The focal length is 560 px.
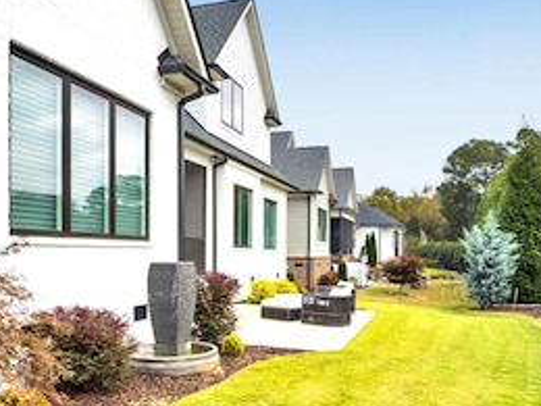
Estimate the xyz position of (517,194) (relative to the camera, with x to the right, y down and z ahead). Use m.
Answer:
(8.29, -0.15, 19.16)

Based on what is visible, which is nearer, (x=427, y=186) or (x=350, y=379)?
(x=350, y=379)

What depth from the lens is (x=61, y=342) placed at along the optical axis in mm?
6000

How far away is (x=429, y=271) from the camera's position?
3654cm

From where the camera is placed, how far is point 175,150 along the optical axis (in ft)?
34.0

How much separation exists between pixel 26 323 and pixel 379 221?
146ft

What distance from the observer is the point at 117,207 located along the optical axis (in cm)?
853

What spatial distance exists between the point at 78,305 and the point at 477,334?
8457 mm

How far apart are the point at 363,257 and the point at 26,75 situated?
34.0m

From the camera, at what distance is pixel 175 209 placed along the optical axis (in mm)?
10232

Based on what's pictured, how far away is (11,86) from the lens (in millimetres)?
6494

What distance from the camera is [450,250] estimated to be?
4281 cm

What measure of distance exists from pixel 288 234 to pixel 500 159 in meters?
46.8

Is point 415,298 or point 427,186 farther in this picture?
point 427,186

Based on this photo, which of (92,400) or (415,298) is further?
(415,298)

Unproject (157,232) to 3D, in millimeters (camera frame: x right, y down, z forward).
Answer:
(-1986, 563, 9621)

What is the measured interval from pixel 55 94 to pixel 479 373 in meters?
7.08

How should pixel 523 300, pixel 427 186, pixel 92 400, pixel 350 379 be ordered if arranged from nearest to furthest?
pixel 92 400
pixel 350 379
pixel 523 300
pixel 427 186

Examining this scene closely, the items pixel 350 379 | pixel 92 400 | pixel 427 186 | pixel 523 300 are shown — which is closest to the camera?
pixel 92 400

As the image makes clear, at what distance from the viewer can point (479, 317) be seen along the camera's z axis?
49.1 ft

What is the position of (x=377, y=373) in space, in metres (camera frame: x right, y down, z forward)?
(1.51, 2.47, 7.76)

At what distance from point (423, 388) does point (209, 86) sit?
651 centimetres

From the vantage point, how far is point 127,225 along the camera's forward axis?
29.1 ft
